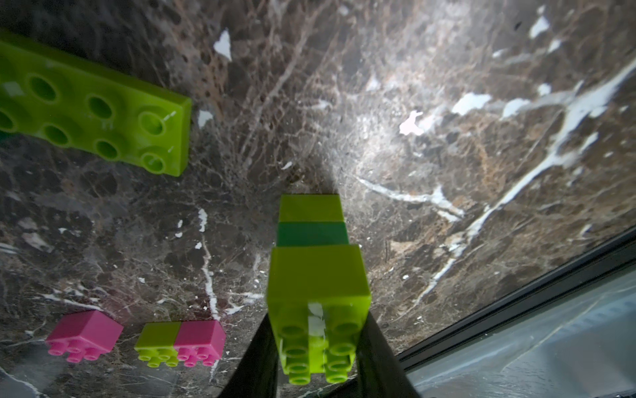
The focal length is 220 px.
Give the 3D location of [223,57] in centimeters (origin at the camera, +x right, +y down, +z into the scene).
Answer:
(-3.3, -4.6, 8.2)

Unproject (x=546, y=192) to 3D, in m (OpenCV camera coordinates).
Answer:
(0.132, 0.000, 0.125)

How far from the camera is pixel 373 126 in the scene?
9.9cm

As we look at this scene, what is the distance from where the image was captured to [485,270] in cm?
16.9

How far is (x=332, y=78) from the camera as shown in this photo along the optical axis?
8.7 centimetres

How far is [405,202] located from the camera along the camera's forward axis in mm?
126

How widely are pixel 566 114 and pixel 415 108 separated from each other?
0.069 meters

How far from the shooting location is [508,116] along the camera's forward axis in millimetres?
98

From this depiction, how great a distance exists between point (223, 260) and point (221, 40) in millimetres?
120

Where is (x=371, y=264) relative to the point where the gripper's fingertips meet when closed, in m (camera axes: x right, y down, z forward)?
(0.042, -0.003, 0.064)

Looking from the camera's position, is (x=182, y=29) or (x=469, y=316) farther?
(x=469, y=316)

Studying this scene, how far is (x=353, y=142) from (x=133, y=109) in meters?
0.087

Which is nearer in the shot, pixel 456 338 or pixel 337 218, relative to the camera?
pixel 337 218

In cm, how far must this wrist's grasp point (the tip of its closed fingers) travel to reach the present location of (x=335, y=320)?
2.6

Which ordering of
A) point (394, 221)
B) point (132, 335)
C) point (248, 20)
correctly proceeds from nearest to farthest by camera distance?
point (248, 20), point (394, 221), point (132, 335)

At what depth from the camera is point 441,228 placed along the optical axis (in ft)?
0.458

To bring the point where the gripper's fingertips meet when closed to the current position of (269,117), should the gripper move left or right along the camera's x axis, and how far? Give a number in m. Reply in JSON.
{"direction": "left", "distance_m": 0.019}

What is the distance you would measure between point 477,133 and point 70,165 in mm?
190

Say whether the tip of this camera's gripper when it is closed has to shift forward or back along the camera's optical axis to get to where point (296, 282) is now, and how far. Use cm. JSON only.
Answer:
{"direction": "back", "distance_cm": 2.4}

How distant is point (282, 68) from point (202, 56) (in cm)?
2.9

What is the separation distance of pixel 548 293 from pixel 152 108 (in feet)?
0.991

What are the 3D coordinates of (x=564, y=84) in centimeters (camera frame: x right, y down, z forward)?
(10.3, -4.2, 9.1)

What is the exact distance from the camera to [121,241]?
136mm

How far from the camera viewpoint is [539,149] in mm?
109

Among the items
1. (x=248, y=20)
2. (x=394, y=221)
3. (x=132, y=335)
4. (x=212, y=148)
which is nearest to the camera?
(x=248, y=20)

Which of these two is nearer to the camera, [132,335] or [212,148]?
[212,148]

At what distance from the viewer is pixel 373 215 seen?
0.131m
